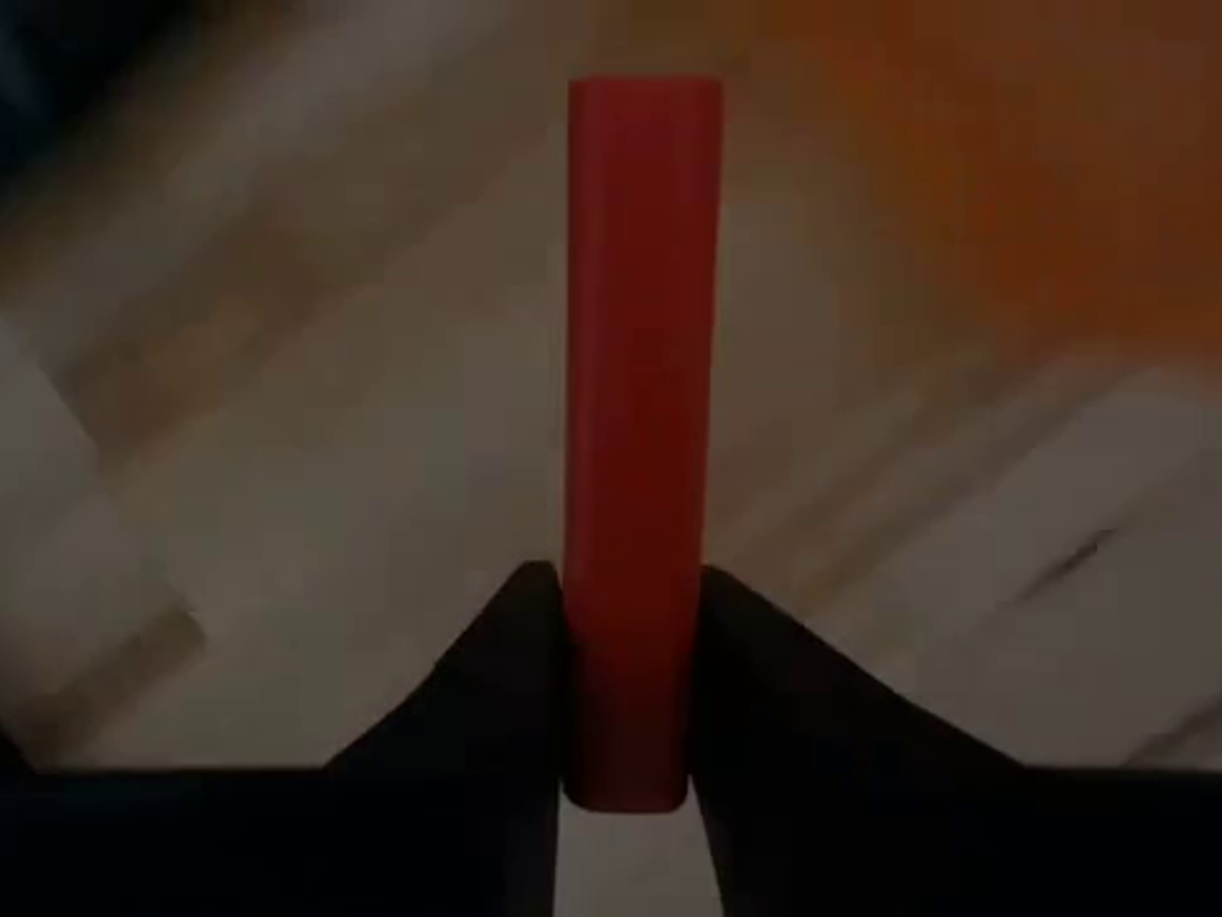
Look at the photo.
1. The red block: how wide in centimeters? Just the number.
1.3
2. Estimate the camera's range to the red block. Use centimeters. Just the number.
7.7
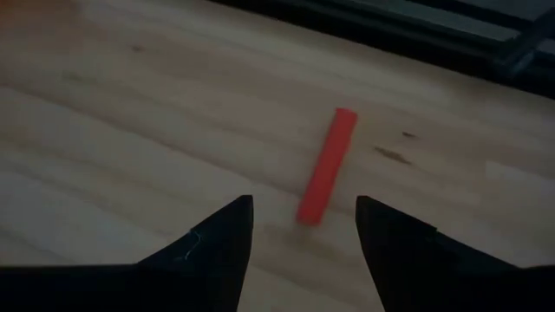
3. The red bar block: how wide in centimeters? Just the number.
1.5
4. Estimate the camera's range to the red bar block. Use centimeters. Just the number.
17.0
